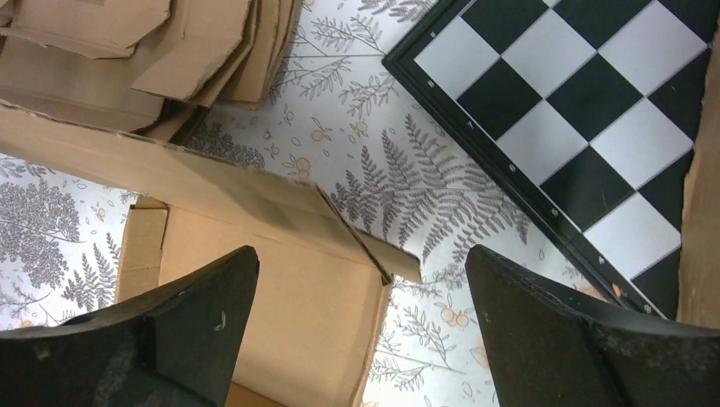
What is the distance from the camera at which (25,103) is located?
29.3 cm

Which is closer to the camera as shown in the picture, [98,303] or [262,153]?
[262,153]

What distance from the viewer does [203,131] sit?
0.29 m

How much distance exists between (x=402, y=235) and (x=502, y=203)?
7.0 cm

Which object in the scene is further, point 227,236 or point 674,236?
point 227,236

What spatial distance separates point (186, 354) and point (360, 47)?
22.6 centimetres

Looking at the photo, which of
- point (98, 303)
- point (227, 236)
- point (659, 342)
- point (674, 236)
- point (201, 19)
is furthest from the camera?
point (98, 303)

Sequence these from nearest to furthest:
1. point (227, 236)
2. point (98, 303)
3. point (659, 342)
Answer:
1. point (659, 342)
2. point (227, 236)
3. point (98, 303)

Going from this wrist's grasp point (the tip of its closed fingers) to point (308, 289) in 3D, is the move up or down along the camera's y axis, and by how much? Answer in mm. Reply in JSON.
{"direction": "down", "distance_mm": 44}

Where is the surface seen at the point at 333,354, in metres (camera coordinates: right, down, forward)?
(-0.023, 0.112, 0.281)

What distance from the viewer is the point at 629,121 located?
199 mm

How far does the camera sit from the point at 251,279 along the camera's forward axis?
140mm

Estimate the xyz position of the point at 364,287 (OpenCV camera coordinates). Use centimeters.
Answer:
(0.1, 5.8, 27.0)

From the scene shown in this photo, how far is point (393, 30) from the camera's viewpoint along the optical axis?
0.25 metres

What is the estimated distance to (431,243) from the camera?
254mm

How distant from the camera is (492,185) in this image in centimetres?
24.0

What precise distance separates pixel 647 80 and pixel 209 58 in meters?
0.26

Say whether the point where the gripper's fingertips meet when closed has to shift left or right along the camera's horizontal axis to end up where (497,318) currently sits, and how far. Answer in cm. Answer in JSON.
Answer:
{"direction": "right", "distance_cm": 4.3}

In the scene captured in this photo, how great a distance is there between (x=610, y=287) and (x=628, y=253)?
21 mm

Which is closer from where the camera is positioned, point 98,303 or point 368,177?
point 368,177

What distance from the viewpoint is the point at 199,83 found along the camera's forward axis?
22.5 centimetres

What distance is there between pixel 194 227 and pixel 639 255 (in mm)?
313

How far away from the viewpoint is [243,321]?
130 mm

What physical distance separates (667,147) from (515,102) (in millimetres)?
82

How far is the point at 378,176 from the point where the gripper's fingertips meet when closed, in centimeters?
11.8

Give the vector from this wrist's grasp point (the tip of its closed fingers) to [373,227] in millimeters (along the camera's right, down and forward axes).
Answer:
(8, -4, 115)

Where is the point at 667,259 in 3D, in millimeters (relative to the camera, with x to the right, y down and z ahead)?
(167, 29, 200)
